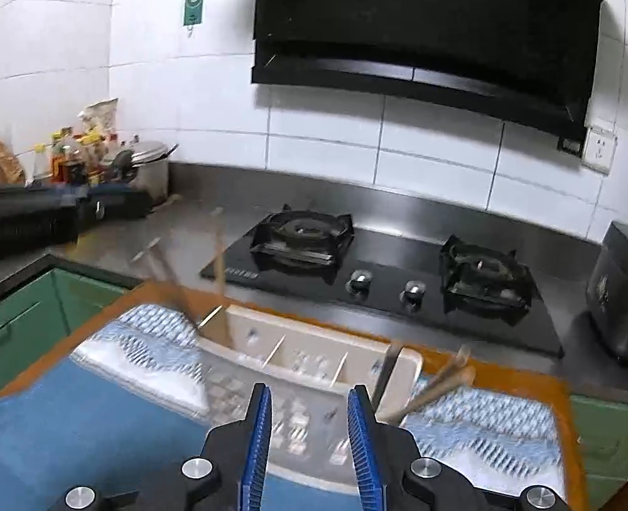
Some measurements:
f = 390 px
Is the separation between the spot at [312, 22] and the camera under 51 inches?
yep
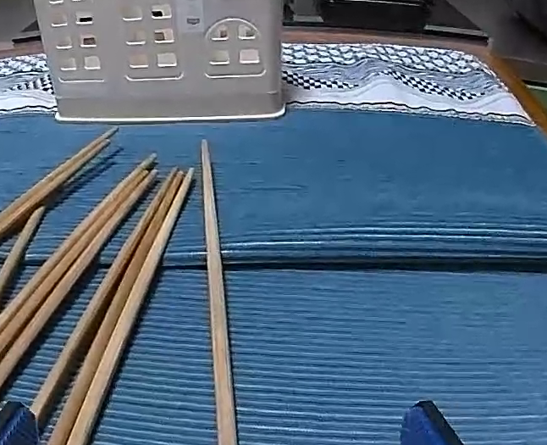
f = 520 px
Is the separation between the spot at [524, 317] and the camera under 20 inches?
yep
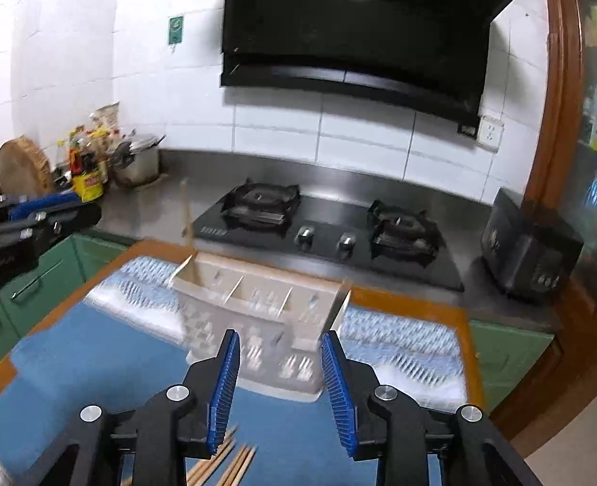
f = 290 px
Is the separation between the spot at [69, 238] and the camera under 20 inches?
nope
